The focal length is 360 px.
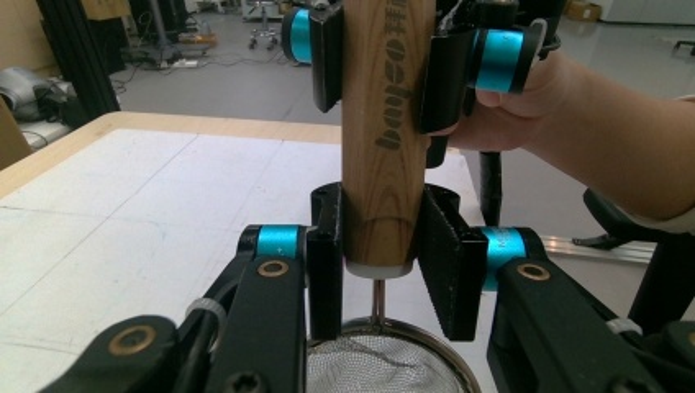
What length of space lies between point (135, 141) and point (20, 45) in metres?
2.598

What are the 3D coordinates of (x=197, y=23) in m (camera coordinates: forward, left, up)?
(3.491, 1.483, 1.710)

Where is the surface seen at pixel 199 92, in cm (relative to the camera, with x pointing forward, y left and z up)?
(240.4, 100.7, 70.7)

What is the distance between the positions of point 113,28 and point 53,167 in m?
3.069

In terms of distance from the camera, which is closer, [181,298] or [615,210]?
[181,298]

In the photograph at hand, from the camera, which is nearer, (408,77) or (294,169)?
(408,77)

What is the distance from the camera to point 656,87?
2251 millimetres

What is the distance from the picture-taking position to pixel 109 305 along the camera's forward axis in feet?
0.874

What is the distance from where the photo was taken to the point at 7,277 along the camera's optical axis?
28.6cm

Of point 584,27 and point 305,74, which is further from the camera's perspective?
point 584,27

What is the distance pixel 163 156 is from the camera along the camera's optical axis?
45.7cm

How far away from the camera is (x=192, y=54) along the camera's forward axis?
3100 mm

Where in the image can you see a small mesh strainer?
(386, 362)

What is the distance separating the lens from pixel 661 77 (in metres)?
2.421

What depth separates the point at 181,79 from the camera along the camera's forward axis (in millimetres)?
2626

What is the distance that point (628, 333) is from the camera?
0.205ft

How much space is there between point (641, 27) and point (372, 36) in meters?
5.158

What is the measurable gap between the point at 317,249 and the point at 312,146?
43.2 cm
